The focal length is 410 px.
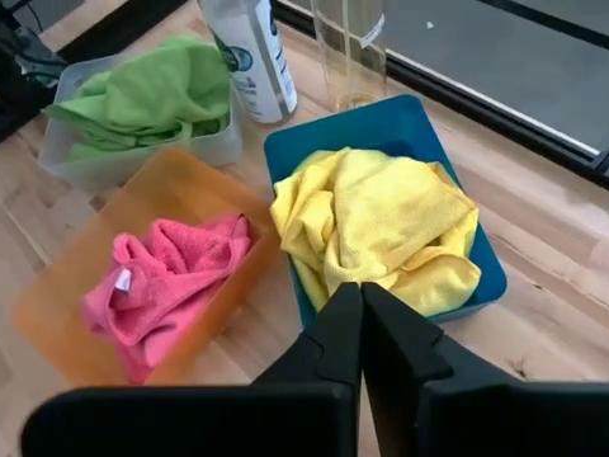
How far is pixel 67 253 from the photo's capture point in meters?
0.467

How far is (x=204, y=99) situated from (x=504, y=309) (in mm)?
426

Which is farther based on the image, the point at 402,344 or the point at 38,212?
the point at 38,212

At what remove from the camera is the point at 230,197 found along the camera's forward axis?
50.8 centimetres

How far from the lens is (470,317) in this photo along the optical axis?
41.5 cm

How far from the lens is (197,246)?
1.491 feet

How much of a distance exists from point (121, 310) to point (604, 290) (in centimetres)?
48.4

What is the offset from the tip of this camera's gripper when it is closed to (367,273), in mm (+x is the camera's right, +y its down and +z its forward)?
(39, 20, 250)

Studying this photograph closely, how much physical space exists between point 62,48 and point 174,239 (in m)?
0.502

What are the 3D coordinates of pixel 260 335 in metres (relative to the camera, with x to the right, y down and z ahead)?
(-0.047, 0.116, 0.449)

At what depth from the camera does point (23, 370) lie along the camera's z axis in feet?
1.588

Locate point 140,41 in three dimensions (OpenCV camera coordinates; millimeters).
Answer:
(-286, -327, 730)

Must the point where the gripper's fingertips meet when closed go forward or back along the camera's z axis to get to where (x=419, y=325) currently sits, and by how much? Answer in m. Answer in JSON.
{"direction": "back", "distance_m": 0.031}

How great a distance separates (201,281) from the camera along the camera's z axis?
402mm

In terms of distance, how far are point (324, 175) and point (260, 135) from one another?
0.172m

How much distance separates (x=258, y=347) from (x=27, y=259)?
1.136 feet

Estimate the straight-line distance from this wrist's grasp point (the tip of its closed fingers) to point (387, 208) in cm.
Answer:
30.7

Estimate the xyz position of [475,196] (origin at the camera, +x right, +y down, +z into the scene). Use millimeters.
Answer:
(201, -38, 475)

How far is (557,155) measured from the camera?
0.467 meters

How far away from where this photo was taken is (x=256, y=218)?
499 millimetres

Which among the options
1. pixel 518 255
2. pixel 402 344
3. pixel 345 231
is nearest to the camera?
pixel 402 344

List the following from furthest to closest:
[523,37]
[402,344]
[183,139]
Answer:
[523,37] → [183,139] → [402,344]

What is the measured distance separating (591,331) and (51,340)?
1.822 feet

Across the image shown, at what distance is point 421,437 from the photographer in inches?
2.32

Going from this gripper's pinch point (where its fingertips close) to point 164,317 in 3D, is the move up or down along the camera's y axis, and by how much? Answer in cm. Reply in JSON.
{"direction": "down", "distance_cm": 6.5}

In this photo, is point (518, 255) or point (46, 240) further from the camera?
point (46, 240)

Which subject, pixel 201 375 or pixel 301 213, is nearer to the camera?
pixel 301 213
